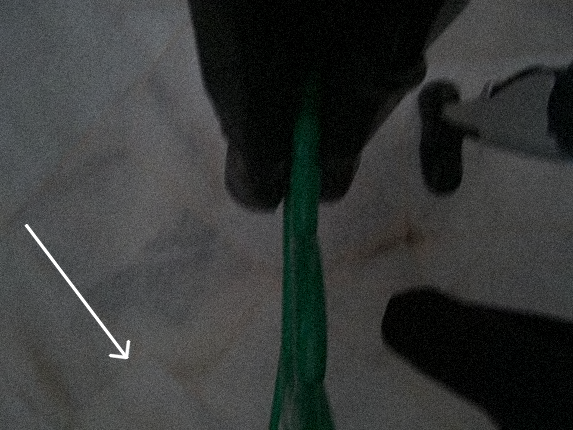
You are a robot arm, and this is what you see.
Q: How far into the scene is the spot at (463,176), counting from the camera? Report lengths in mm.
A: ~630 mm.
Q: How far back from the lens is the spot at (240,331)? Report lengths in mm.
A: ~644 mm.
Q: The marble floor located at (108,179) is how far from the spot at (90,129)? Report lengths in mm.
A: ~90 mm.
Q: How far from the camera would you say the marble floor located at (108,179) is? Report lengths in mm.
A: ~615 mm.
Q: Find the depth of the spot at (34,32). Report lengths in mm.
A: ~609 mm.
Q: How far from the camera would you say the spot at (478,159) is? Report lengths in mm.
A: ~626 mm.
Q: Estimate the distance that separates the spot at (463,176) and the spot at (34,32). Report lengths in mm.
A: ~790 mm.
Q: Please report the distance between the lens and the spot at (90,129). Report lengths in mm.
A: ~605 mm.
